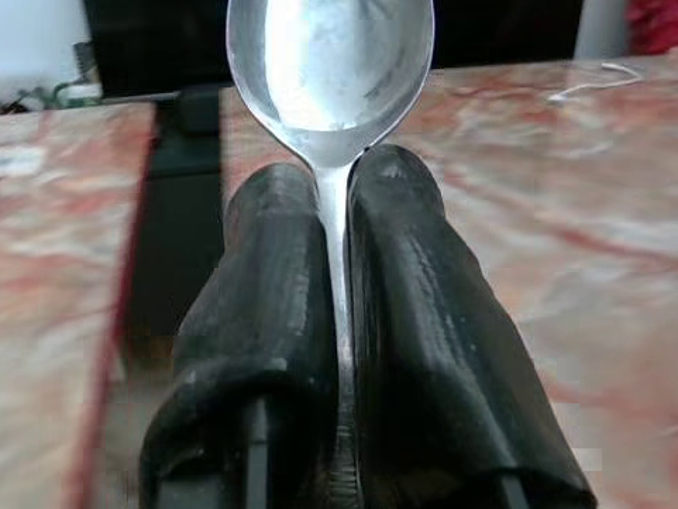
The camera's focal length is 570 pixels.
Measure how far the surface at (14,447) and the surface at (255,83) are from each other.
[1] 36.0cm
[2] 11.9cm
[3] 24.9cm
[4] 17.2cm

3

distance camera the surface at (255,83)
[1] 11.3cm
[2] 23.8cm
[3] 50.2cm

1

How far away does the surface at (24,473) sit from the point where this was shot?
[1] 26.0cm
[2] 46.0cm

1

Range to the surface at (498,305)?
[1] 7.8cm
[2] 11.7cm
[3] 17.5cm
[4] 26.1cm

1

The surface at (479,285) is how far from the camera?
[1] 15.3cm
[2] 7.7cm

2

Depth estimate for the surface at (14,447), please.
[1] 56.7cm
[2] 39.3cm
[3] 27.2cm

3

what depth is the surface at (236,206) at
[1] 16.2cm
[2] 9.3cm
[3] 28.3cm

2

